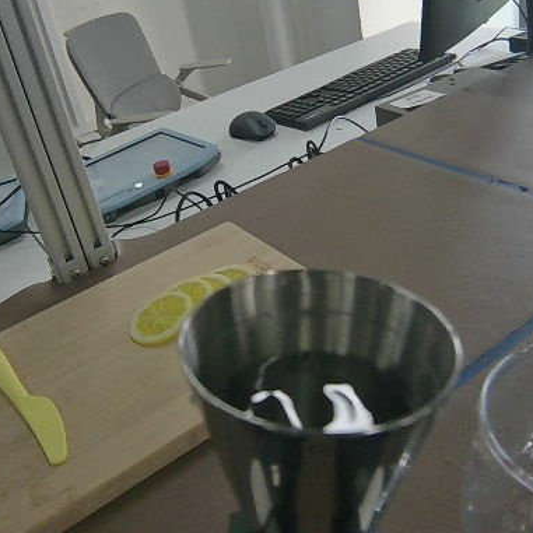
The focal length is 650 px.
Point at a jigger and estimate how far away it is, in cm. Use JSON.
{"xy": [319, 384], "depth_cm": 17.7}
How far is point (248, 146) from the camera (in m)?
1.213
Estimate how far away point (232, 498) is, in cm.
40.9
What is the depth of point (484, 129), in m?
0.818
